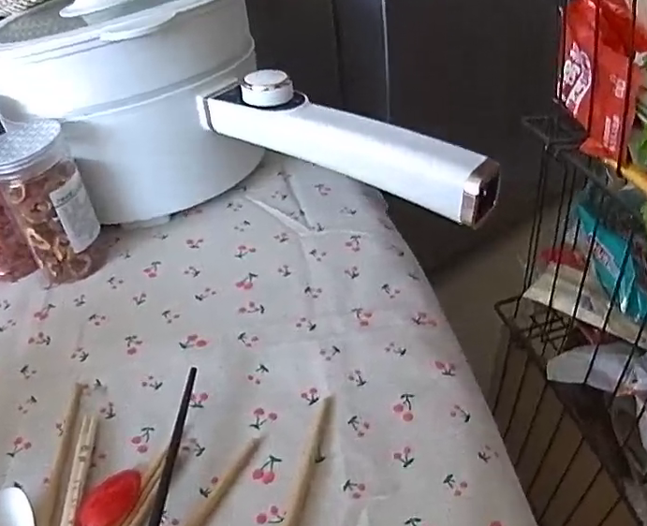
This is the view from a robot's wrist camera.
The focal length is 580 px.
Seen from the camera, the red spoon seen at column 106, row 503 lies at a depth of 26 cm.
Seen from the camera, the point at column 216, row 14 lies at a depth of 39 cm.
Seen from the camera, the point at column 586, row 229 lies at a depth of 40 cm.
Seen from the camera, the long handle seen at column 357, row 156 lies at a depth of 35 cm.
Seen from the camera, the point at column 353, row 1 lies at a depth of 57 cm.
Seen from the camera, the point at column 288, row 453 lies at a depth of 30 cm.
